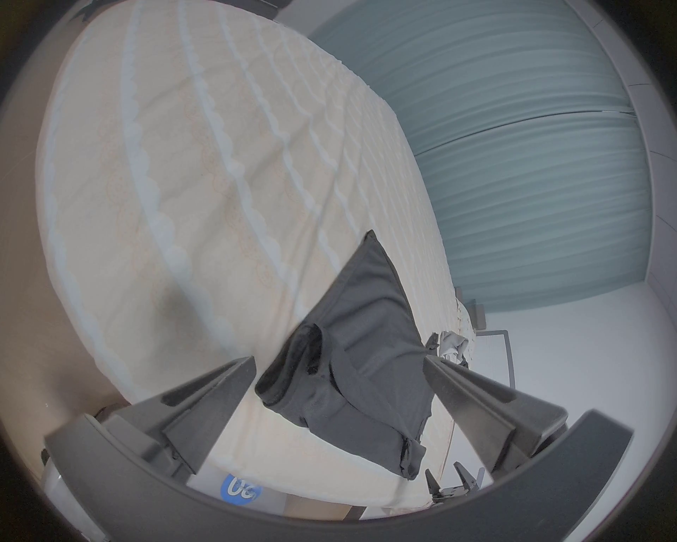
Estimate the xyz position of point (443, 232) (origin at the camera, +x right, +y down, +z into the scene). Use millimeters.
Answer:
(966, -350, 1511)

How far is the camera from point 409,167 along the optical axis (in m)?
0.79

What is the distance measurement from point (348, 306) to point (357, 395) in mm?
124

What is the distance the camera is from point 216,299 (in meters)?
0.12

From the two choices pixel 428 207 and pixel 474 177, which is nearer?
pixel 428 207

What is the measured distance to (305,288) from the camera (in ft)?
0.62

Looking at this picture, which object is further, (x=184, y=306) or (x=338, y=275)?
(x=338, y=275)

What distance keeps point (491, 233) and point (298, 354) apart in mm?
1821

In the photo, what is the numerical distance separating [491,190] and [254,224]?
174.1cm

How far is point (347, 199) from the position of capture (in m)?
0.28

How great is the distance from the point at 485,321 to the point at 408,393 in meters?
1.82

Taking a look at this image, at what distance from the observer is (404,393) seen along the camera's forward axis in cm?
33.8

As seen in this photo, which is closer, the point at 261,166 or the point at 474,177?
the point at 261,166

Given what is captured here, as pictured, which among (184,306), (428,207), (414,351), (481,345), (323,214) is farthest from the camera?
(481,345)

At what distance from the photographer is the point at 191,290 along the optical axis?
4.13 inches

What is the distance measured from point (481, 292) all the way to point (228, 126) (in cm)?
218.6

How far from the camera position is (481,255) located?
1423 millimetres

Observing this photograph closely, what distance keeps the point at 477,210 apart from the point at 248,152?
5.656 feet

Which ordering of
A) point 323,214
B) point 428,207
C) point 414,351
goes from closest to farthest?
point 323,214 → point 414,351 → point 428,207

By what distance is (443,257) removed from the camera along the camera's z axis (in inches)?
44.39

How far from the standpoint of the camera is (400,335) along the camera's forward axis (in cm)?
34.7

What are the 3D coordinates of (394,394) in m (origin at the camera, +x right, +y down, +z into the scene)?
(0.109, 0.234, 0.302)

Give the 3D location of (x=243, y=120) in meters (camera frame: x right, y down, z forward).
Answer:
(-0.099, -0.158, 0.145)
